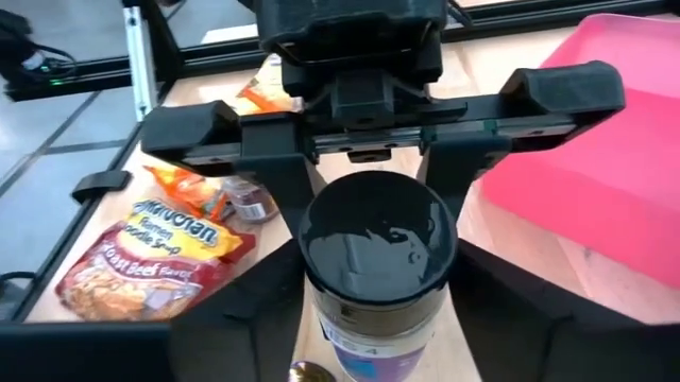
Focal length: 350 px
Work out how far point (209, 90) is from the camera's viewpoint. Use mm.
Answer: About 491 mm.
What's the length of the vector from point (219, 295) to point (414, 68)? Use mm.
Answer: About 97 mm.
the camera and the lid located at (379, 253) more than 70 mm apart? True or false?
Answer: True.
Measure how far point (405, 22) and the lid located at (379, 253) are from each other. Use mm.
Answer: About 61 mm.
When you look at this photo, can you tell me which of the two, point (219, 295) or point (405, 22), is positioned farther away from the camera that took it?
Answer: Point (405, 22).
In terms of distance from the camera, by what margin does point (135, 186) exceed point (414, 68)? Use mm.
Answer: About 245 mm.
